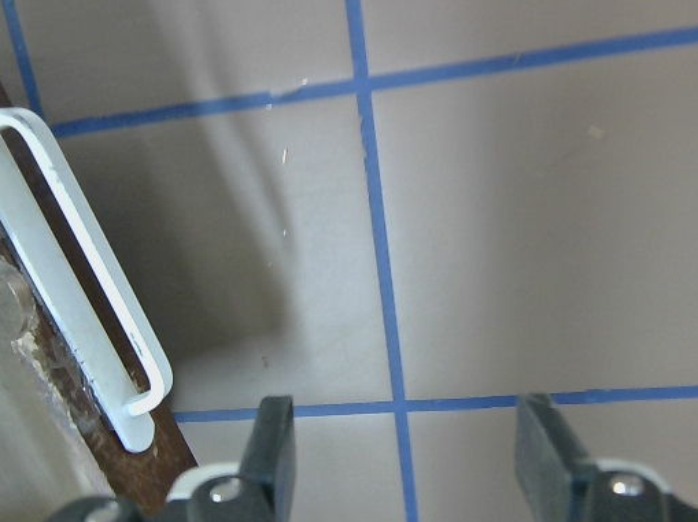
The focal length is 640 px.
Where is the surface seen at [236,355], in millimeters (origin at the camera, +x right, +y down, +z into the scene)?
(-86, 73, 495)

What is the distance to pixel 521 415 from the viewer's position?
143mm

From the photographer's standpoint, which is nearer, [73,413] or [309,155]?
[73,413]

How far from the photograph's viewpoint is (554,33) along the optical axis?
0.388m

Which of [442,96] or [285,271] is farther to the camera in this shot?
[285,271]

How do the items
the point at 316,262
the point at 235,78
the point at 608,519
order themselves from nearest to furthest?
the point at 608,519, the point at 235,78, the point at 316,262

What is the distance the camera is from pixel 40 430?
387 mm

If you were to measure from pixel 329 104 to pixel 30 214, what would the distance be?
0.195 metres

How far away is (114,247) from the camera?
0.483 metres

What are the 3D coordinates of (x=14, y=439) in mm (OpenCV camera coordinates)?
(-204, 109, 392)

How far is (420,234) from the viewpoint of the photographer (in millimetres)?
441

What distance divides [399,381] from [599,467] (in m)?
0.368

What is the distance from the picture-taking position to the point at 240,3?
0.415 meters

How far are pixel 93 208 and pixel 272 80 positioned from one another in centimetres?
16.7

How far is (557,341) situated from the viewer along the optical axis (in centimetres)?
44.8

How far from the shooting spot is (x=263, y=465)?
0.120 m

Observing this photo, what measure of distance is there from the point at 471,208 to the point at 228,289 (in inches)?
7.37

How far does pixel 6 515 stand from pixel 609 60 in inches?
18.68

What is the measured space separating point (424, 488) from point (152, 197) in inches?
11.98

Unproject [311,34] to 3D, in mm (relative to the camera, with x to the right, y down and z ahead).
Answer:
(-24, -145, 413)

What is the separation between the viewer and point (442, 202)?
431 mm

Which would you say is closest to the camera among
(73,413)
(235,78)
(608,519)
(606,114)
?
(608,519)

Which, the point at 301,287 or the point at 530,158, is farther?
the point at 301,287
